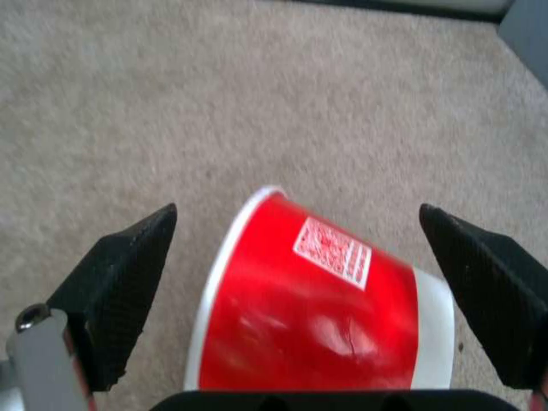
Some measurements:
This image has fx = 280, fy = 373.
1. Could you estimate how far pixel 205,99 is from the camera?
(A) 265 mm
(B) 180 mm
(A) 265 mm
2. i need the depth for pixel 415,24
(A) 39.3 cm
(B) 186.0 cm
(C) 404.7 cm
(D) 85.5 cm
(A) 39.3 cm
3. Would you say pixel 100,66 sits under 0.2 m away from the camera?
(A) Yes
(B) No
(B) No
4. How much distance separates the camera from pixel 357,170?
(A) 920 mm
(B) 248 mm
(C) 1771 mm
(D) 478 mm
(B) 248 mm
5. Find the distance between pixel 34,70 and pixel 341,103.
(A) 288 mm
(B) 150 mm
(A) 288 mm
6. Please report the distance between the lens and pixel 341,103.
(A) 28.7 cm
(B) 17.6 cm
(A) 28.7 cm
